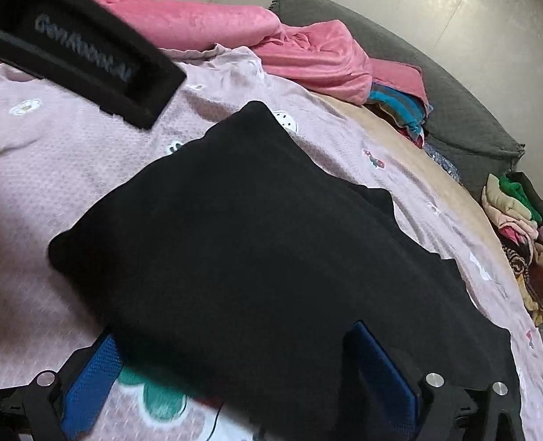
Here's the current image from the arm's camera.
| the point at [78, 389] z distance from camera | 5.4 centimetres. |
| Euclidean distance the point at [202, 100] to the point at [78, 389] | 24.9 centimetres. |
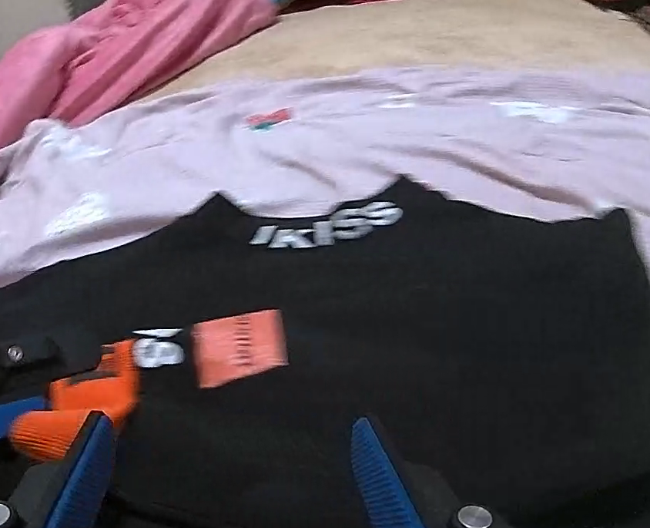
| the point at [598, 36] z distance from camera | 81.3 centimetres. |
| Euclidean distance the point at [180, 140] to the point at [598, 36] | 90.9 centimetres. |
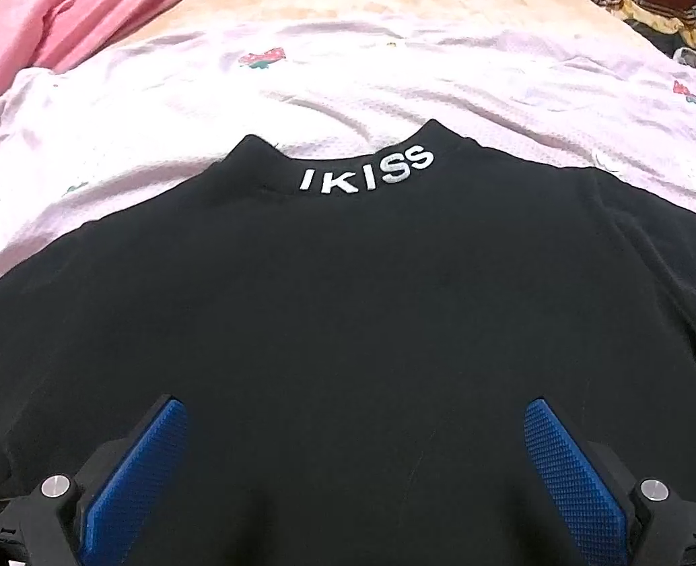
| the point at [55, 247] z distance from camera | 22.3 centimetres. |
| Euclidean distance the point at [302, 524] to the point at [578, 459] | 11.2 centimetres. |
